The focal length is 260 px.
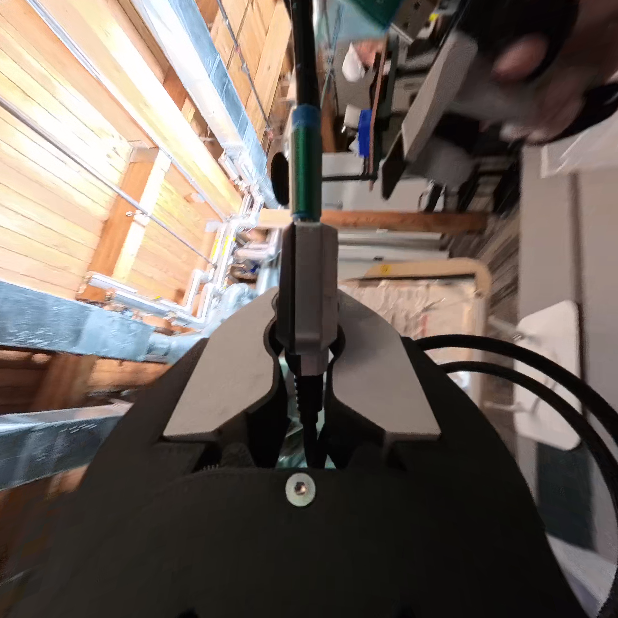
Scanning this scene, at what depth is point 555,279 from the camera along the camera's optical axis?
461mm

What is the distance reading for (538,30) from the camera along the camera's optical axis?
0.125 metres

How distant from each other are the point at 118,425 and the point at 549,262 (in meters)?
0.663

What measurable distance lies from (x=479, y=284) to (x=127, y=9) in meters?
3.738

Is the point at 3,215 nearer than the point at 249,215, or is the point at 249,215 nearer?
the point at 3,215

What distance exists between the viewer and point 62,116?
1.947 meters

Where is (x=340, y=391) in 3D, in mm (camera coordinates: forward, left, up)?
(74, -9, -23)

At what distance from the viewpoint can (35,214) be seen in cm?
186.5

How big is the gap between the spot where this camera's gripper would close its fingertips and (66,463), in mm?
2292

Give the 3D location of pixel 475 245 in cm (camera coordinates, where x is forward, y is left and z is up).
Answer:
(305.1, -196.4, 74.4)

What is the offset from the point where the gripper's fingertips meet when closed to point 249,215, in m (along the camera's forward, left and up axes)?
(3.053, 0.732, 1.140)

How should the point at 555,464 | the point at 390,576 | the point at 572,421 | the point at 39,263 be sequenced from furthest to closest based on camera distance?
the point at 39,263 > the point at 555,464 > the point at 572,421 > the point at 390,576

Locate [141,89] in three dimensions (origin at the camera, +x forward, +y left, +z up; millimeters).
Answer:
(1937, 1249, 1639)

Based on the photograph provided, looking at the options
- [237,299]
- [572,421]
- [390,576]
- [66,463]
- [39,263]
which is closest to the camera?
[390,576]

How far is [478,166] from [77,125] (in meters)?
3.193

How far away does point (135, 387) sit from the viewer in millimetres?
2852

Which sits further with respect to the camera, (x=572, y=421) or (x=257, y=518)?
(x=572, y=421)

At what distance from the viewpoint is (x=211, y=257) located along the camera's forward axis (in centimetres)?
328.1

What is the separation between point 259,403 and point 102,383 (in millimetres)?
3189

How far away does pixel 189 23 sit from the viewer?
1917mm

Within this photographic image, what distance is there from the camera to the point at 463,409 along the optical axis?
0.226 feet

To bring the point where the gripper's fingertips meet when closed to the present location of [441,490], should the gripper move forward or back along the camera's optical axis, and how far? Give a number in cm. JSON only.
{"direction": "back", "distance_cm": 9.1}

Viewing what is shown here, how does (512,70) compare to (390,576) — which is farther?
(512,70)

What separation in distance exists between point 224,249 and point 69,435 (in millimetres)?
2195

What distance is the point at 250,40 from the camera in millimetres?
4077

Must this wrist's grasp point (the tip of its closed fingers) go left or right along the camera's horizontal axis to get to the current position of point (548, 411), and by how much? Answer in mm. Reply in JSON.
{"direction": "right", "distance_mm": 395}

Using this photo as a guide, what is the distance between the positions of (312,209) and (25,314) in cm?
201.6
